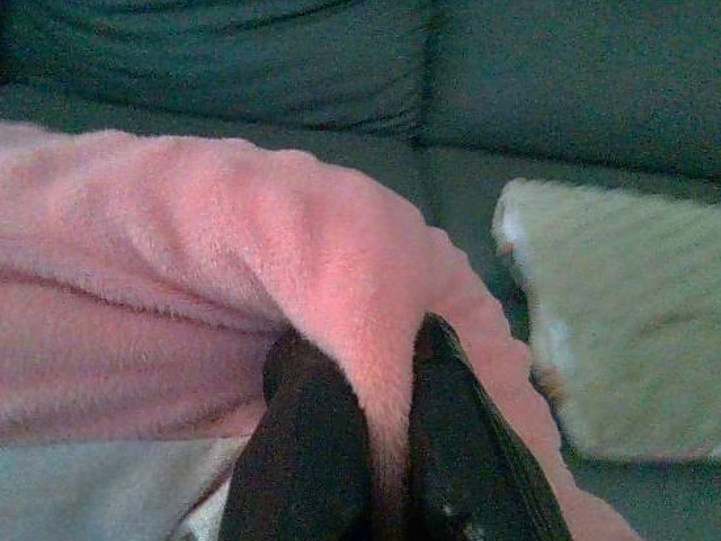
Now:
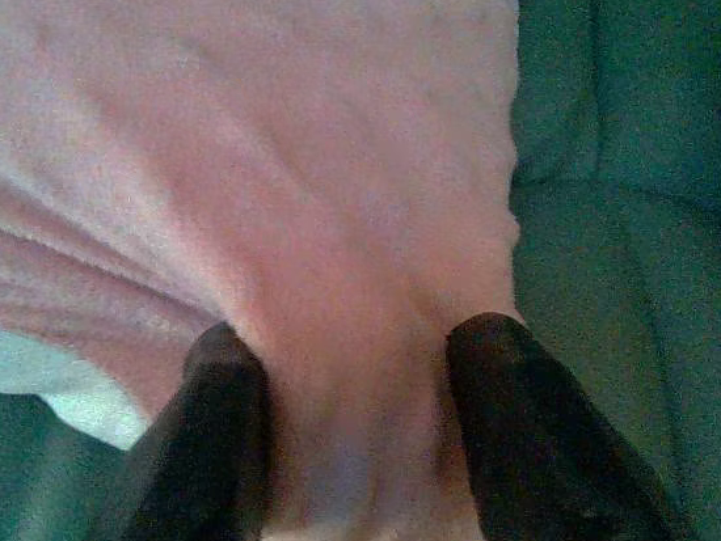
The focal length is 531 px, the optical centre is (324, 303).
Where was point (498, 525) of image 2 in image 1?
on the gripper
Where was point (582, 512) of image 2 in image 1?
on the gripper
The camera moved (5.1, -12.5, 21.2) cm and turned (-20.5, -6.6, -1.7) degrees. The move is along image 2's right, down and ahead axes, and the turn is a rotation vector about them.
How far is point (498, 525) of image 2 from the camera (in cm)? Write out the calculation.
Same point in image 1: it moves with the camera, so can't triangulate
Depth ≈ 7.5 cm
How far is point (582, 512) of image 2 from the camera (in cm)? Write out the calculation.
Same point in image 1: it moves with the camera, so can't triangulate
Depth ≈ 5.8 cm
